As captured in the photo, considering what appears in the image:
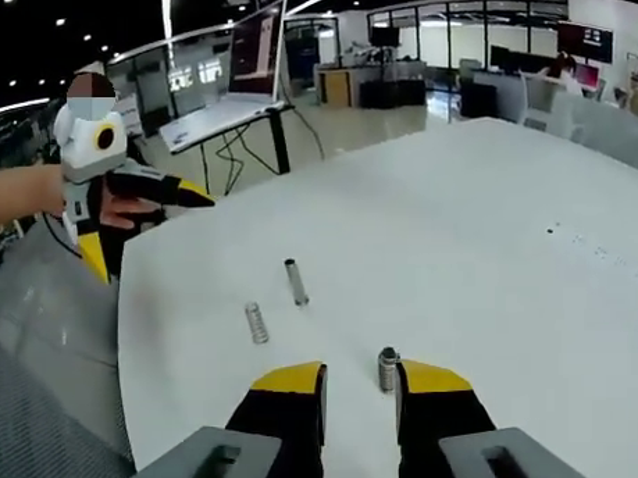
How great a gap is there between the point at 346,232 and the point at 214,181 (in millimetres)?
2613

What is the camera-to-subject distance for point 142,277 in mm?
408

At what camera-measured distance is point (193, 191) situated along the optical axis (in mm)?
308

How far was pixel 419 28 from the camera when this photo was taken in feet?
14.620

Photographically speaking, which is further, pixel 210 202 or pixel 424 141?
pixel 424 141

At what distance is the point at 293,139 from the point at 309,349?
3.596m

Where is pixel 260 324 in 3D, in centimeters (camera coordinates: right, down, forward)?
(-6.3, 9.0, 29.9)

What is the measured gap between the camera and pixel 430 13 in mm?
4181

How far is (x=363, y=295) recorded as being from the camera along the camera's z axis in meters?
0.315

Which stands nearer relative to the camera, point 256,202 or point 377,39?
point 256,202

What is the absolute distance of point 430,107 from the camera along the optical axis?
4.415 m

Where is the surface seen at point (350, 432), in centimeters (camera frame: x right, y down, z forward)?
(2.1, 15.0, 19.2)

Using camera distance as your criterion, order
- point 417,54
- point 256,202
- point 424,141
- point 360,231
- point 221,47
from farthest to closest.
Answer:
point 417,54 > point 221,47 > point 424,141 > point 256,202 > point 360,231

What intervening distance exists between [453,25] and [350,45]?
207.5cm

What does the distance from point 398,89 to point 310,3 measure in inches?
105.74

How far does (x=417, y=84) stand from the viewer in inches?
172.08

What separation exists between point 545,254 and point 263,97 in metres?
0.619

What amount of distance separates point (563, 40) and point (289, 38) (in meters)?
4.694

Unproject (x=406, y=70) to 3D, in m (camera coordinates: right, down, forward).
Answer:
(1.498, -3.038, 4.499)

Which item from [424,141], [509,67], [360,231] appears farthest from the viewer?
[509,67]

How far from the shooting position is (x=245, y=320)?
311 mm

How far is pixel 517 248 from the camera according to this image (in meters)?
0.326

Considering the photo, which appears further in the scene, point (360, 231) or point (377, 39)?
point (377, 39)
